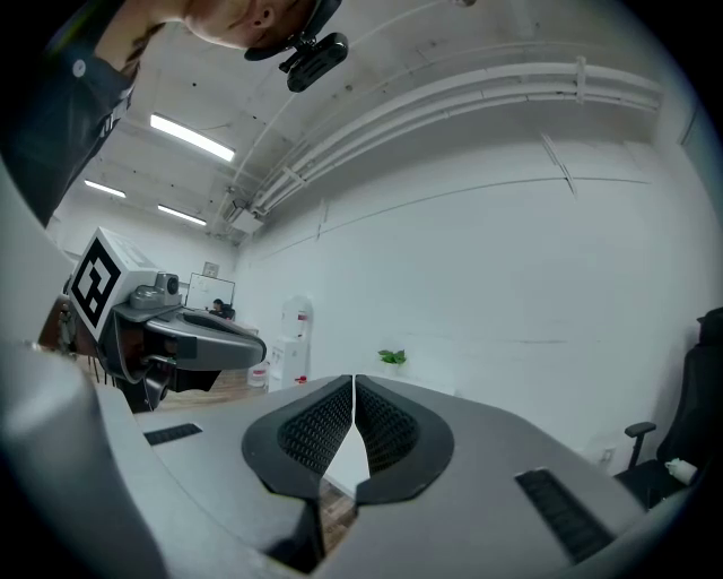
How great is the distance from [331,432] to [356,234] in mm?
1486

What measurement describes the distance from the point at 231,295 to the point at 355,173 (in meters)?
4.012

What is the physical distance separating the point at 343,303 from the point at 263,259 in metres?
2.074

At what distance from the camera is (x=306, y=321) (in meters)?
1.614

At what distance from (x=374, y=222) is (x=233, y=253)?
14.411ft

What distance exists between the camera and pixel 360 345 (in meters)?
1.234

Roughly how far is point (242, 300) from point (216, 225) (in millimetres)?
1932

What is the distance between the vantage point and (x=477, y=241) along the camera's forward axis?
33.04 inches

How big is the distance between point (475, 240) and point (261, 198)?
8.093 ft

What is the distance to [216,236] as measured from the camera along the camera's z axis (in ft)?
11.759

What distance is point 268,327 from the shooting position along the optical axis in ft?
7.247

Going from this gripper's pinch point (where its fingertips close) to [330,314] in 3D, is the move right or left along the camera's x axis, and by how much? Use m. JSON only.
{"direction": "left", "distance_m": 0.255}

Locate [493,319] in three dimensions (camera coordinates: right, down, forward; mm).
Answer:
(675, 145, 739)

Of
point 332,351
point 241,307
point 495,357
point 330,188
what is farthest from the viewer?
point 241,307

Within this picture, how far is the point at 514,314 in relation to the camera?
671 mm

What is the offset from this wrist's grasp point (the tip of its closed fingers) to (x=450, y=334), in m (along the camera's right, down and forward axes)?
(0.504, 0.186, 0.764)

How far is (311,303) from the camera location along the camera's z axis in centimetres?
167.3

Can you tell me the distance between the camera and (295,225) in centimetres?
217.7

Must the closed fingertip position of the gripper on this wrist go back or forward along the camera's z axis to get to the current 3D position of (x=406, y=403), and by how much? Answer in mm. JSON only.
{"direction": "back", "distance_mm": 38}

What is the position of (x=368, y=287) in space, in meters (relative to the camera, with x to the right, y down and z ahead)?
(0.063, -0.024, 1.278)

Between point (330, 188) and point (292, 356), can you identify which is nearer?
point (292, 356)

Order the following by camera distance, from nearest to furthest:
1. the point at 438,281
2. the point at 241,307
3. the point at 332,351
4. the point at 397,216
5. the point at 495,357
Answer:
the point at 495,357, the point at 438,281, the point at 397,216, the point at 332,351, the point at 241,307

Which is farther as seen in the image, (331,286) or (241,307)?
(241,307)

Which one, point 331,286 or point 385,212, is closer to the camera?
point 385,212

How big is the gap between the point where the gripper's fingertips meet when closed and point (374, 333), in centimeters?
110.9

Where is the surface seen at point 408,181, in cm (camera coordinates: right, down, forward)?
(38.1, -87.1, 120.0)

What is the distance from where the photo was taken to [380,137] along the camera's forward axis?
1070mm
